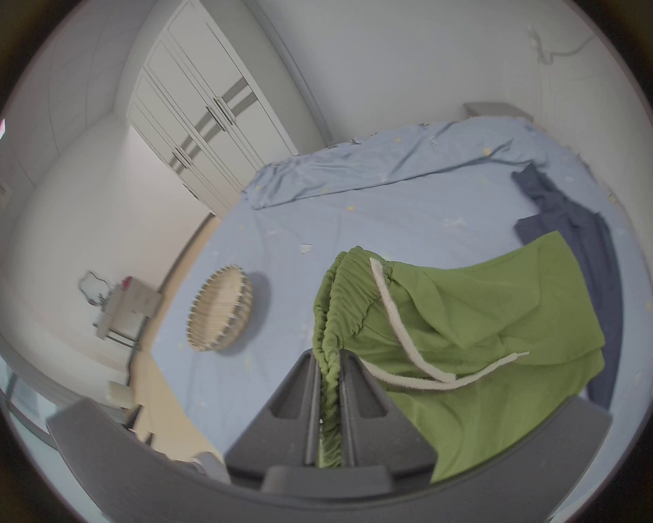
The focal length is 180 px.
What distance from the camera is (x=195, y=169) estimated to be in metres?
1.42

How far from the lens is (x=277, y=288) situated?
1.614 feet

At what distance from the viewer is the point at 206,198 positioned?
5.813 feet

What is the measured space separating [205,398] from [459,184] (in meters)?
0.97

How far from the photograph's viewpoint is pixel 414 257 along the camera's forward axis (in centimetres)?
36.0

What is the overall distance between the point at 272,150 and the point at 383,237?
1163mm

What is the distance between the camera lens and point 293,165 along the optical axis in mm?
898

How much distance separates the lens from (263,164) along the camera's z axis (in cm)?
126.0

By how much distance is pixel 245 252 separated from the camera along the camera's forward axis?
69.4 cm

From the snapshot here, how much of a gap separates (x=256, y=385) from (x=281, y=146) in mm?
1344

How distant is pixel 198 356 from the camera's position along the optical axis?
48.1cm

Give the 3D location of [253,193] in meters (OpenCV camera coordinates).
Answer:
(-0.421, -0.399, 0.953)

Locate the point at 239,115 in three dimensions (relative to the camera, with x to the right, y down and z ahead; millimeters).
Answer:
(-590, -1000, 916)

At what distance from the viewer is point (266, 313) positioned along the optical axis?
458mm

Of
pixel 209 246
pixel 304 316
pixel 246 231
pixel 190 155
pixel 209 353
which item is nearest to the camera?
pixel 304 316

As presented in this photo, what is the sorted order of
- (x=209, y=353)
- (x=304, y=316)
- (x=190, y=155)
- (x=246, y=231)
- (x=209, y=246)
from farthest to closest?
1. (x=190, y=155)
2. (x=209, y=246)
3. (x=246, y=231)
4. (x=209, y=353)
5. (x=304, y=316)

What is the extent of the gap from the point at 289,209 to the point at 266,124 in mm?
767

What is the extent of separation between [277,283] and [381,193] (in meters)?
0.42

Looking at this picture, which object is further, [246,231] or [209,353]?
[246,231]

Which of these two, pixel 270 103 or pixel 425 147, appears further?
pixel 270 103

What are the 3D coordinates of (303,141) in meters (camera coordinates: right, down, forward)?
(-0.164, -0.872, 1.128)

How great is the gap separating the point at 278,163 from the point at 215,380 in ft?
3.75
